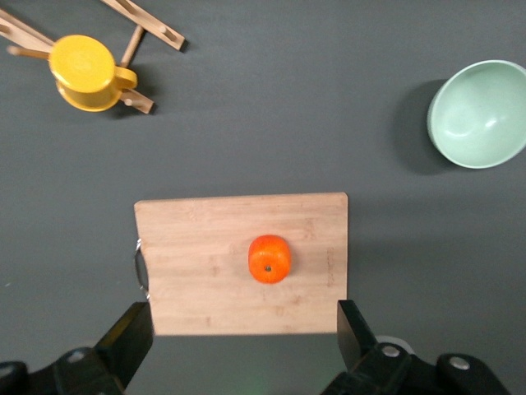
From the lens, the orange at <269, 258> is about 18 inches away.
